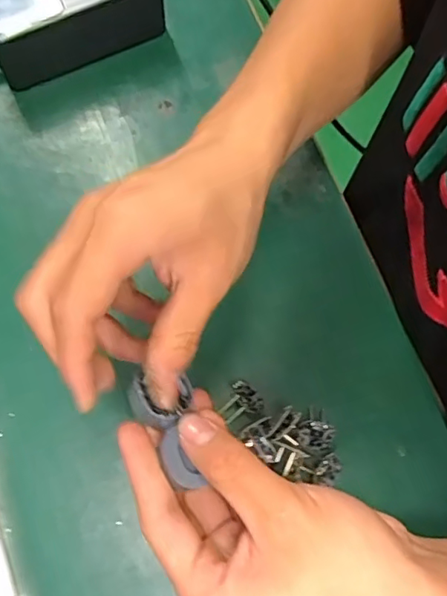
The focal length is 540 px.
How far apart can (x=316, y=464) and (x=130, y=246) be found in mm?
202

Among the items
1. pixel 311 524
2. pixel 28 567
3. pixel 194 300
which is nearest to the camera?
pixel 311 524

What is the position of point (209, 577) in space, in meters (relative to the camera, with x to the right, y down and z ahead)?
(-0.005, 0.105, 0.194)

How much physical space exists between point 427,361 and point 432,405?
1.17 inches

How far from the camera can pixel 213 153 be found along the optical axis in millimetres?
249

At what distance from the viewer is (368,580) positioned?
7.29 inches

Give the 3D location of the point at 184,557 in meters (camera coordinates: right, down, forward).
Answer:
(-0.015, 0.101, 0.199)

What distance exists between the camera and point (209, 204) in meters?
0.23

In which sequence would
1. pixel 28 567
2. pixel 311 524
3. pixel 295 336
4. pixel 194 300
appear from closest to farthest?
1. pixel 311 524
2. pixel 194 300
3. pixel 28 567
4. pixel 295 336

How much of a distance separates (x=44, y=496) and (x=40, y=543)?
0.03m

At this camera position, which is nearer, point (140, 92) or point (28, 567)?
point (28, 567)

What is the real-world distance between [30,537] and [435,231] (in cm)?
29.9

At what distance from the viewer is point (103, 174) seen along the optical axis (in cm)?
40.6

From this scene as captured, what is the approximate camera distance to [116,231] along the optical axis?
209 millimetres

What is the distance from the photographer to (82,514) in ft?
1.07

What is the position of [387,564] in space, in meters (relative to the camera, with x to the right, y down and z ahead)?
(0.060, 0.098, 0.190)

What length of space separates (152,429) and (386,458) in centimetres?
18.8

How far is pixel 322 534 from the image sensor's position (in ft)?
0.62

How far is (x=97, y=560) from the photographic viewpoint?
31.6 centimetres

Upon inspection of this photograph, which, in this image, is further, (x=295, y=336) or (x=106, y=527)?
(x=295, y=336)

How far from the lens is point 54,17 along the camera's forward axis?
390mm

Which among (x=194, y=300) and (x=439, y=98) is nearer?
(x=194, y=300)

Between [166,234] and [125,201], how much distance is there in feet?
0.07
